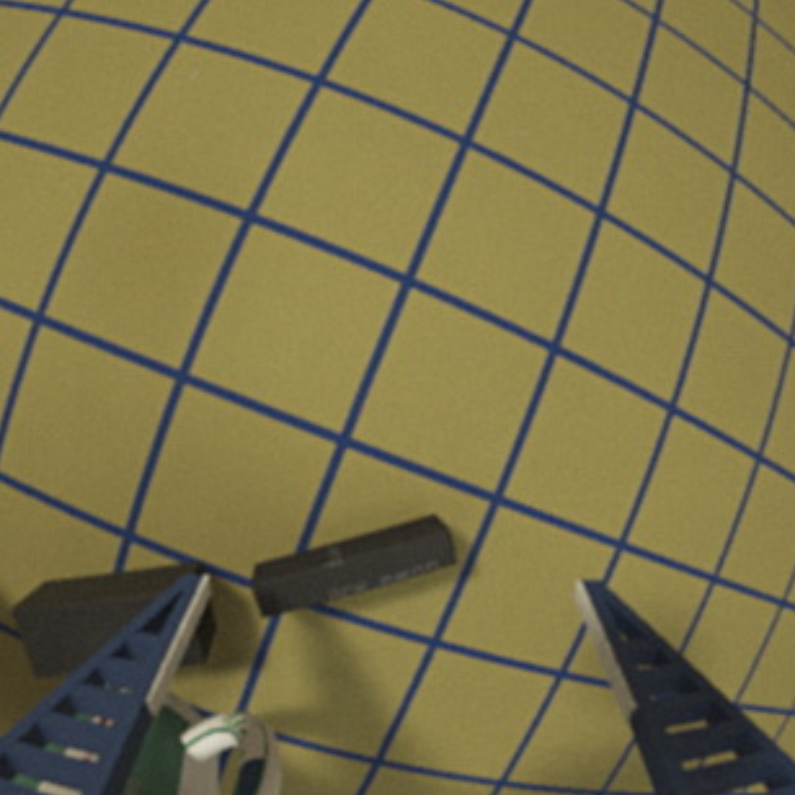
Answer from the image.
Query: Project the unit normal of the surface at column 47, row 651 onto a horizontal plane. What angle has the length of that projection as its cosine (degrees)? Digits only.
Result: 90
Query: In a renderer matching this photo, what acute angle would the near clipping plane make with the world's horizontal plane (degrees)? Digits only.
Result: 10
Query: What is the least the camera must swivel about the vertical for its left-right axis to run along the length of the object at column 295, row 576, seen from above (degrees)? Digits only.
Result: 14
